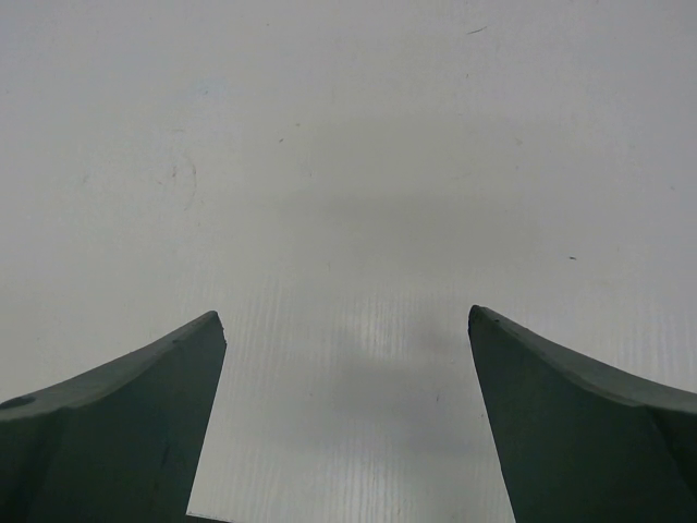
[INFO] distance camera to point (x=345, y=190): 0.29 m.
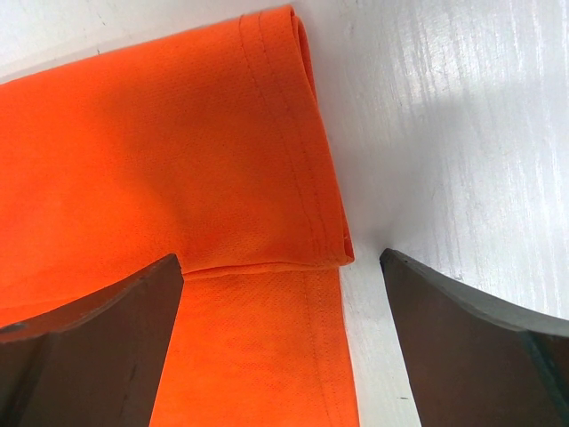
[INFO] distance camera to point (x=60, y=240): 0.18 m.
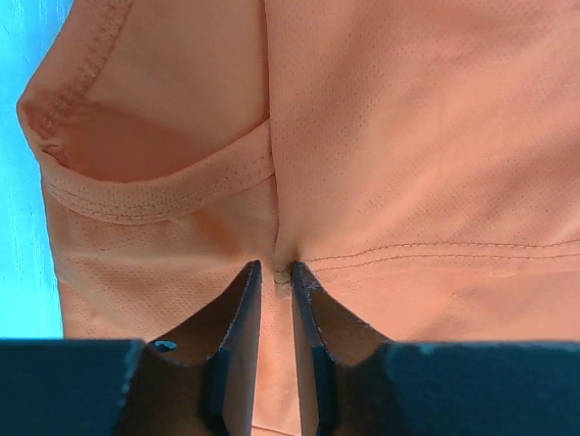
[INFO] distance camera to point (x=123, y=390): 0.03 m.
